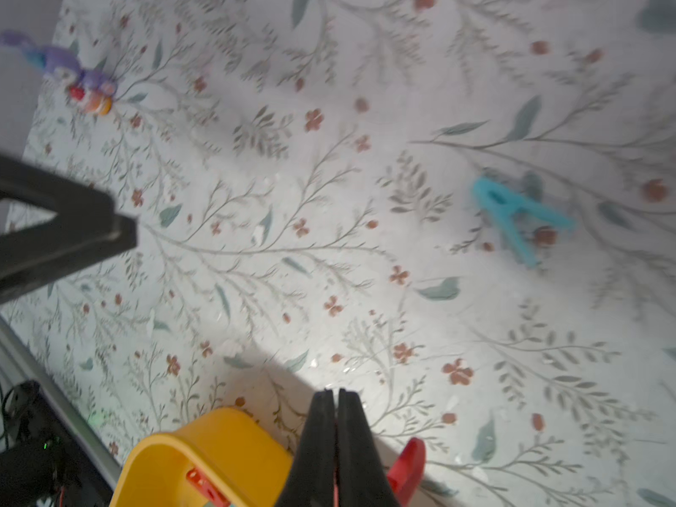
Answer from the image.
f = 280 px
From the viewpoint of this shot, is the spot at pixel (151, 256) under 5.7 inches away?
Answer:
no
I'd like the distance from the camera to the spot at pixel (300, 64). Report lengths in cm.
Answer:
23 centimetres
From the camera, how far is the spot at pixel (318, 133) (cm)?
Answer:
22 centimetres
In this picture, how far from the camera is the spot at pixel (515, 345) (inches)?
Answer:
7 inches
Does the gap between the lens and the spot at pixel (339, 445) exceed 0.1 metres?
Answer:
no
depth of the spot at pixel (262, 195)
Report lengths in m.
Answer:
0.24 metres
